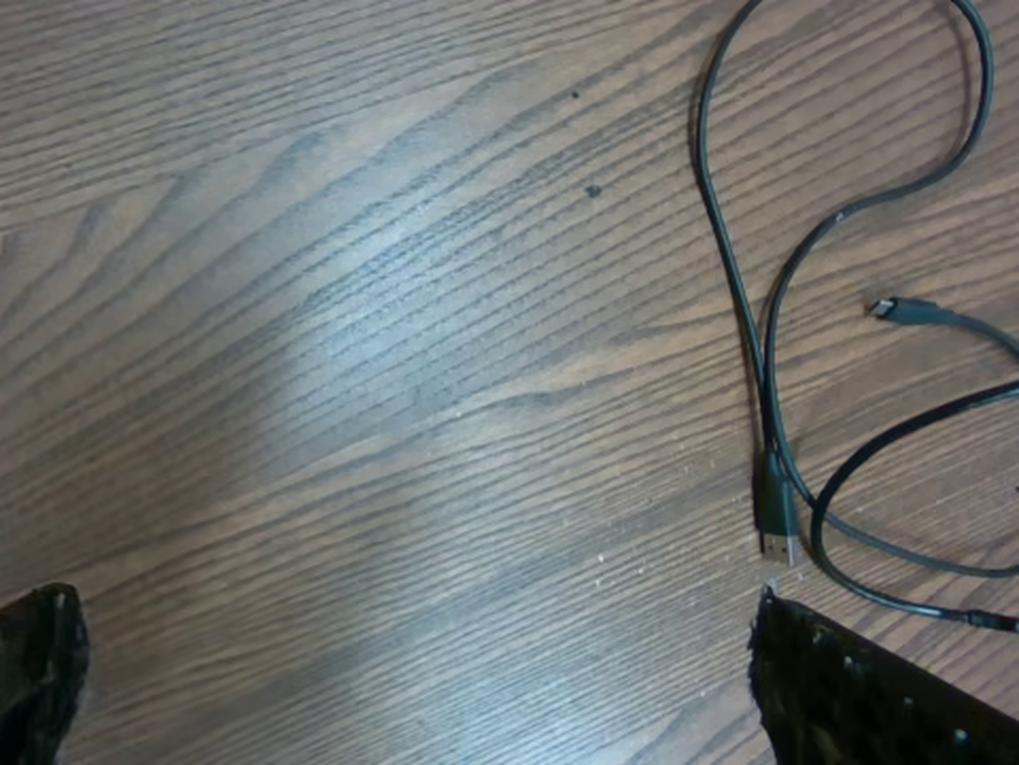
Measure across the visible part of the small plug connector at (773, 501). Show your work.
Actual span ~ 4.9 cm
Opposite edges: (766, 454), (783, 561)
Span in pixels = sqrt((783 - 766)**2 + (561 - 454)**2) = 108 px
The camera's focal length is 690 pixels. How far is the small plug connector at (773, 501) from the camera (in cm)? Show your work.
Depth = focal length * actual span / span in pixels = 690 * 4.9 / 108 = 31.3 cm
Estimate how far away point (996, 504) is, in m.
0.33
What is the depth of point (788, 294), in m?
0.31
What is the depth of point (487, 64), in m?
0.28
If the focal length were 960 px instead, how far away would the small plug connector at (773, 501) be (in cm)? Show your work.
Depth = focal length * actual span / span in pixels = 960 * 4.9 / 108 = 43.6 cm
